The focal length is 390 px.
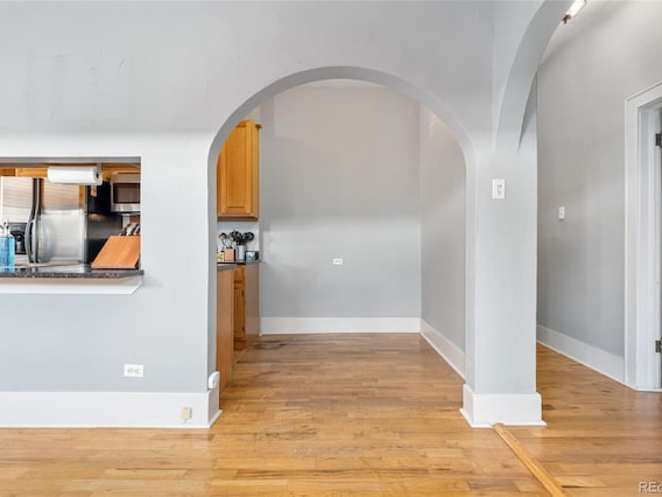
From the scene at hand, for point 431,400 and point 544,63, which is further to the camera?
point 544,63

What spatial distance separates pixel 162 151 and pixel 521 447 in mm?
2672

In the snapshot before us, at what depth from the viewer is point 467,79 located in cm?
244

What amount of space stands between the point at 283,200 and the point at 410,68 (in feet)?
9.85

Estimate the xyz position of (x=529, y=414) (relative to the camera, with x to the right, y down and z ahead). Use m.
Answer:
(1.23, 1.03, 2.40)

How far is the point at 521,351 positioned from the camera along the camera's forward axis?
243 centimetres

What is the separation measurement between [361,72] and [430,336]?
3.08 metres

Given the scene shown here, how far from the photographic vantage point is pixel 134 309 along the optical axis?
2.45 meters

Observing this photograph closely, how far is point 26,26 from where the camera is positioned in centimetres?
246

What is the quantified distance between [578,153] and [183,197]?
139 inches

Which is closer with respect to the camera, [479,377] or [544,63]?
[479,377]

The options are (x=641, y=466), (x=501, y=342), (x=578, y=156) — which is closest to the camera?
(x=641, y=466)

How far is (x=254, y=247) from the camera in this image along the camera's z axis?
5.06m

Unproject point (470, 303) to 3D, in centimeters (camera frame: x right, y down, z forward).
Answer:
(90, 36, 253)

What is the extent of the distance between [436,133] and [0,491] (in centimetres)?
427

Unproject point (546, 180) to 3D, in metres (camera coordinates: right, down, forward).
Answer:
(2.34, -0.74, 4.23)

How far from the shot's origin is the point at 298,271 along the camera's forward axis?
5.15 m

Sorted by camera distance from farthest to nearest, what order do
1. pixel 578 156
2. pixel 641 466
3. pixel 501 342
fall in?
pixel 578 156 → pixel 501 342 → pixel 641 466

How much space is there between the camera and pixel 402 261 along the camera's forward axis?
16.9 ft

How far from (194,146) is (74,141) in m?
0.73

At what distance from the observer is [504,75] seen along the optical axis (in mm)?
2272

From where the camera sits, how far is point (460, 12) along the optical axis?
2.45 meters

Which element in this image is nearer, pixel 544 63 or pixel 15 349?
pixel 15 349
